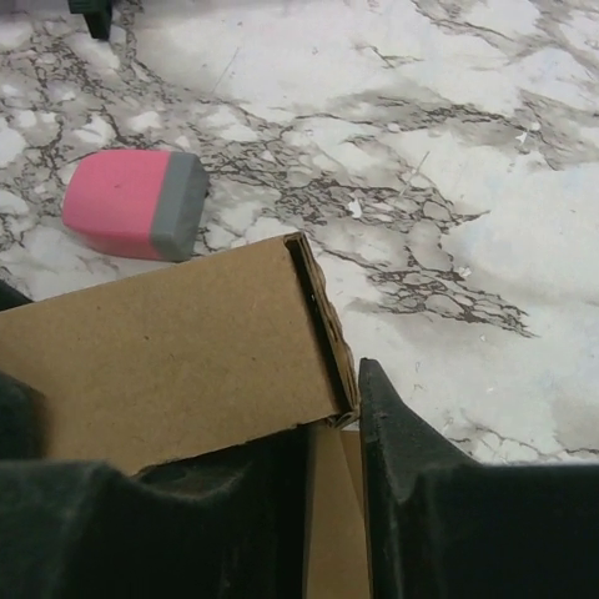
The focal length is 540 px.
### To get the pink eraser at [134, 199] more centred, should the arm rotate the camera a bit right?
no

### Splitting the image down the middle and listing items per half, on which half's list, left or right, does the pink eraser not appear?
right

